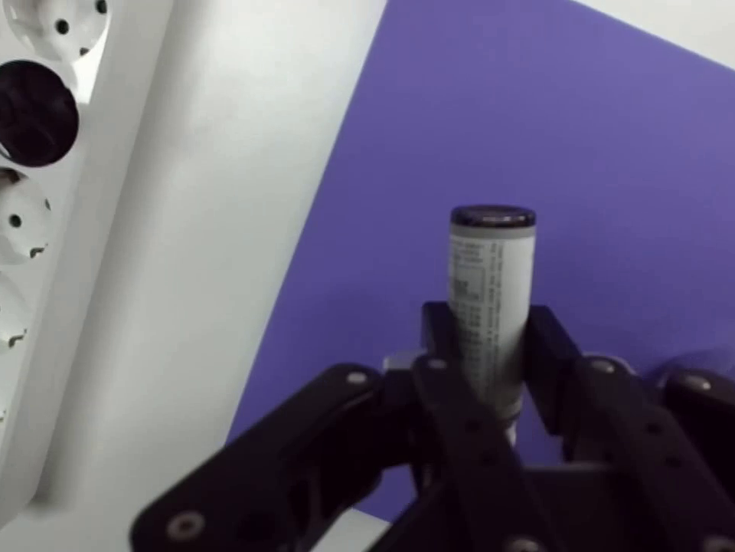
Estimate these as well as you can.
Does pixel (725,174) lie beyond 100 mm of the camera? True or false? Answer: True
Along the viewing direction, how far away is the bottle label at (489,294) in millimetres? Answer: ~152 mm
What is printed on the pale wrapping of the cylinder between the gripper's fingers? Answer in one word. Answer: Text
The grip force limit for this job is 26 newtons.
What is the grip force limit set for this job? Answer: The grip force limit is 26 newtons.
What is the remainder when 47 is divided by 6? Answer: The remainder is 5.
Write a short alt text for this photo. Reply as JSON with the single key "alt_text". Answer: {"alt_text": "A black robot gripper holding a small labelled cylinder above a purple surface, with a white power strip off to the left."}
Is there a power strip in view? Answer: Yes, a white power strip is partly in view on the left.
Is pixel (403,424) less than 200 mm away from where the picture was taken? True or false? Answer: True
